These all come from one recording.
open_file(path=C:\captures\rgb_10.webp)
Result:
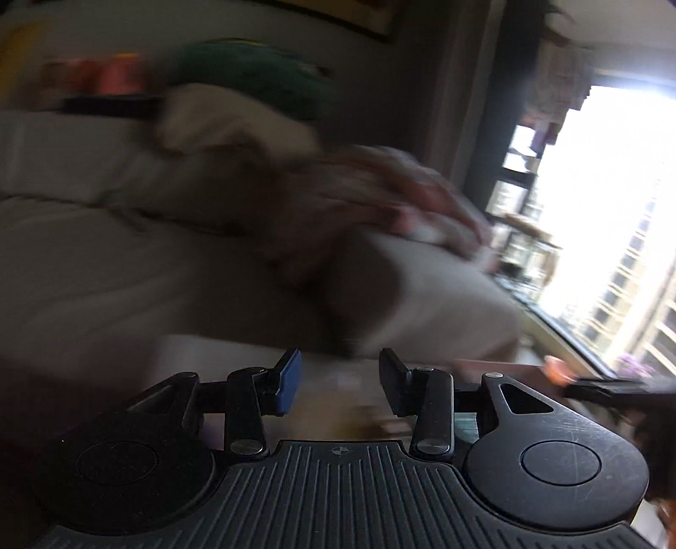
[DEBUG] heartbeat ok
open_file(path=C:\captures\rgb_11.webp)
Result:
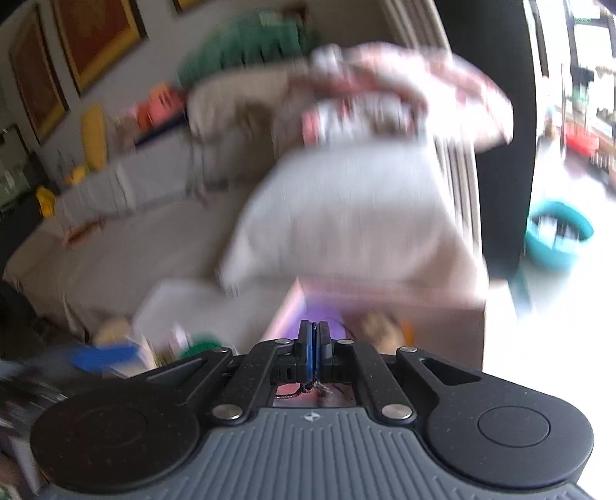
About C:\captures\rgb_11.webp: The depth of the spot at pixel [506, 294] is 0.297 m.
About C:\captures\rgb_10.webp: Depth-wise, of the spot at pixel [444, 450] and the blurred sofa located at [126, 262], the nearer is the spot at pixel [444, 450].
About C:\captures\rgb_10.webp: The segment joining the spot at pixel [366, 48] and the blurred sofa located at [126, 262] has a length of 1.057 m.
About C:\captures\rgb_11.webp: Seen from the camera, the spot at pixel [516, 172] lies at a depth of 0.724 m.
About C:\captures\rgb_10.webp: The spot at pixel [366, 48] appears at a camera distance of 0.940 m.
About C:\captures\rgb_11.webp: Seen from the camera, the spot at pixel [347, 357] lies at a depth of 0.095 m.
